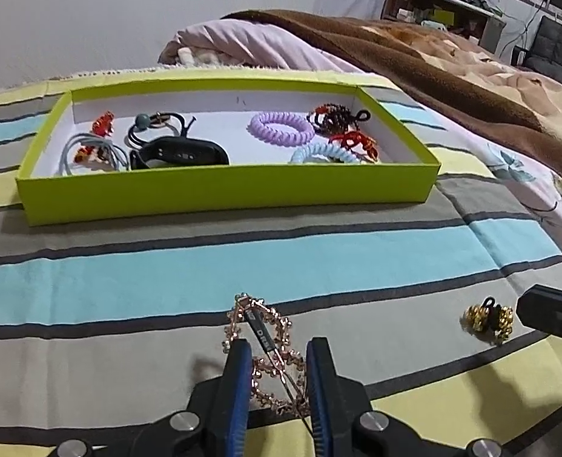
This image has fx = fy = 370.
Q1. Measure point (272, 426) to point (444, 172), straight line.
(a) 1702 mm
(b) 253 mm
(c) 478 mm
(d) 902 mm
A1. b

Q2. Estimate depth: the green tray near (221, 191).
(a) 83 mm
(b) 212 mm
(c) 133 mm
A2. b

Q3. distance from camera to point (410, 297)?
(a) 409 mm
(b) 193 mm
A3. b

Q4. Give me the range from the camera to point (444, 172).
(a) 593 mm
(b) 297 mm
(c) 149 mm
(d) 74 mm
A4. b

